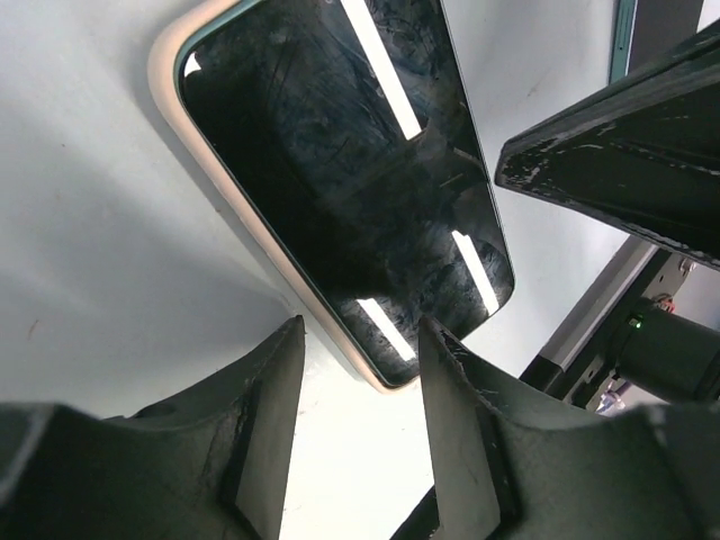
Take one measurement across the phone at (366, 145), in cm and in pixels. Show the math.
Actual size ~ 7.9 cm
Edge pixels: (252, 232), (459, 76)
Size in pixels = sqrt((459 - 252)**2 + (232 - 76)**2) = 259 px
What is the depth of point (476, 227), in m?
0.167
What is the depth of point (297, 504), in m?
0.190
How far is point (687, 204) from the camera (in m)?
0.128
